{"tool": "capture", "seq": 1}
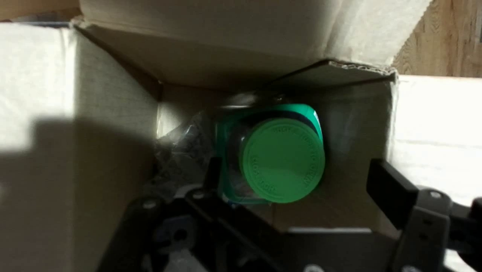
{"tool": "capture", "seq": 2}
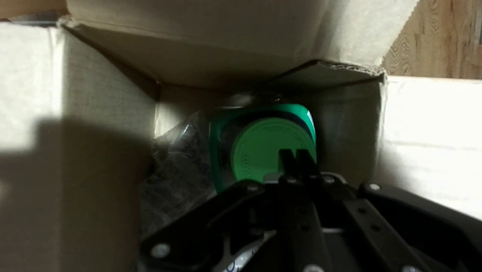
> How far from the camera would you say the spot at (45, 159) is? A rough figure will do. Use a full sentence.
Looking through the camera, the spot at (45, 159) is about 140 millimeters away.
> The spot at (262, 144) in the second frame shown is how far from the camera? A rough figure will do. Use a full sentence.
The spot at (262, 144) in the second frame shown appears at a camera distance of 184 millimeters.
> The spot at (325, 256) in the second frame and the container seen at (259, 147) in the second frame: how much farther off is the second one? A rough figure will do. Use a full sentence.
The container seen at (259, 147) in the second frame is more remote from the camera than the spot at (325, 256) in the second frame by 110 millimeters.
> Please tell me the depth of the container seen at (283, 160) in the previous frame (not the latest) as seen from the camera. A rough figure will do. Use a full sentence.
Relative to the camera, the container seen at (283, 160) in the previous frame (not the latest) sits at a depth of 186 millimeters.
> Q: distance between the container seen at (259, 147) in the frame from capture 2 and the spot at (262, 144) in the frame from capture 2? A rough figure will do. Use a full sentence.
The container seen at (259, 147) in the frame from capture 2 and the spot at (262, 144) in the frame from capture 2 are 3 millimeters apart.
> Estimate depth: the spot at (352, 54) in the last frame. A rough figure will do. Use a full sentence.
The depth of the spot at (352, 54) in the last frame is 144 millimeters.
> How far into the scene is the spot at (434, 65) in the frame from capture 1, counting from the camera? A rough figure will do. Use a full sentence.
From the look of it, the spot at (434, 65) in the frame from capture 1 is 1288 millimeters from the camera.
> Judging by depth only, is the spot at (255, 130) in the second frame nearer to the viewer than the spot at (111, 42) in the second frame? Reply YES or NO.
NO.
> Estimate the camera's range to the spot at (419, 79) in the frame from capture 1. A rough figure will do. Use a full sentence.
The spot at (419, 79) in the frame from capture 1 has a depth from the camera of 148 millimeters.
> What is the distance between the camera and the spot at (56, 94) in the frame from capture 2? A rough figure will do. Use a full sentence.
The spot at (56, 94) in the frame from capture 2 sits 138 millimeters from the camera.
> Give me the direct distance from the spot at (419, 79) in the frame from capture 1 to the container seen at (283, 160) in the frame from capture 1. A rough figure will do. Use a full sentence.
The straight-line distance between the spot at (419, 79) in the frame from capture 1 and the container seen at (283, 160) in the frame from capture 1 is 90 millimeters.
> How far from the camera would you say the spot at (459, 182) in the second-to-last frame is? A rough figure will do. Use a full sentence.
The depth of the spot at (459, 182) in the second-to-last frame is 153 millimeters.
